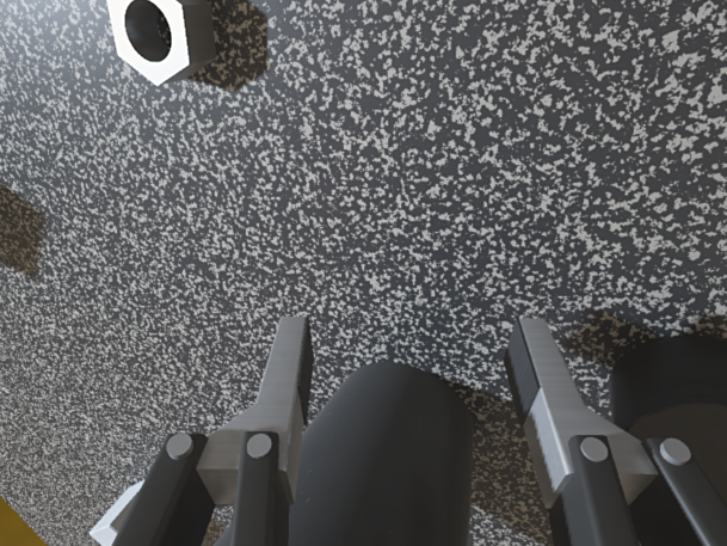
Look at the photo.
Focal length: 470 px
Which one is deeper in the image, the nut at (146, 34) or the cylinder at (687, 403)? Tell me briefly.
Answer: The more distant is the nut.
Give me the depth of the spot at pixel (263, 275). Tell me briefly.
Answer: Depth: 18.3 centimetres.
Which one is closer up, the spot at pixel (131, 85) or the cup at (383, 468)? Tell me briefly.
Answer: I'd say the cup at (383, 468).
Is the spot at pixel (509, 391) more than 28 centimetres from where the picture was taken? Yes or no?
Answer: No.
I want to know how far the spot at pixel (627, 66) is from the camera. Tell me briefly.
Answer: Somewhere near 10.9 centimetres.
